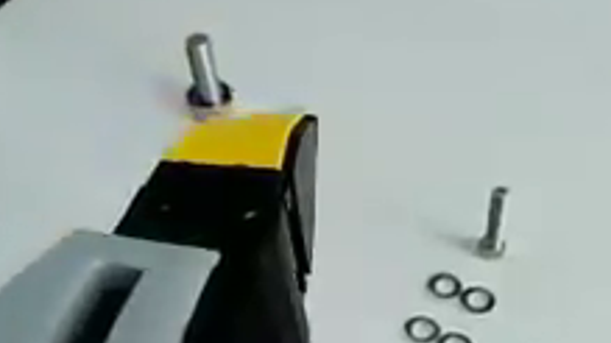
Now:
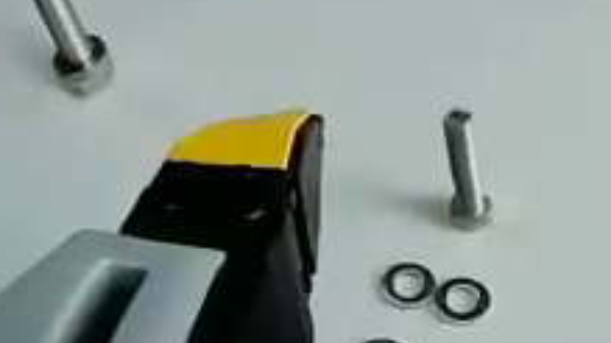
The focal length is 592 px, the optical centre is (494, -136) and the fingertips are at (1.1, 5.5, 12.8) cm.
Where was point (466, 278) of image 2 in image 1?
[483, 288]
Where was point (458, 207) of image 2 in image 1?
[485, 244]
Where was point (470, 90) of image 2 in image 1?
[502, 167]
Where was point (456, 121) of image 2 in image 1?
[499, 193]
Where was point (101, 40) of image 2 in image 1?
[229, 88]
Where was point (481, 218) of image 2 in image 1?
[499, 253]
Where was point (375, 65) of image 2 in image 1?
[430, 125]
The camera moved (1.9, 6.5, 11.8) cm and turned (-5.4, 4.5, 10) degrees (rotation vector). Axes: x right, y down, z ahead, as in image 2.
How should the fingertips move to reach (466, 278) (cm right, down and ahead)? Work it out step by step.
Same point in image 1: (483, 288)
Lens distortion: too large to triangulate
Depth by eye ≈ 16.8 cm
Right of the camera ≈ -1.0 cm
Down from the camera ≈ 14.4 cm
Offset = (right, down, depth) - fingertips = (-1.0, 14.4, 16.8) - (1.1, 5.5, 12.8) = (-2.1, 8.9, 4.0) cm
Between the fingers? no
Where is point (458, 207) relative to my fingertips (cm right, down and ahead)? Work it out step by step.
Same point in image 1: (485, 244)
Lens distortion: too large to triangulate
Depth by eye ≈ 18.9 cm
Right of the camera ≈ -1.3 cm
Down from the camera ≈ 12.5 cm
Offset = (right, down, depth) - fingertips = (-1.3, 12.5, 18.9) - (1.1, 5.5, 12.8) = (-2.4, 7.0, 6.1) cm
Between the fingers? no
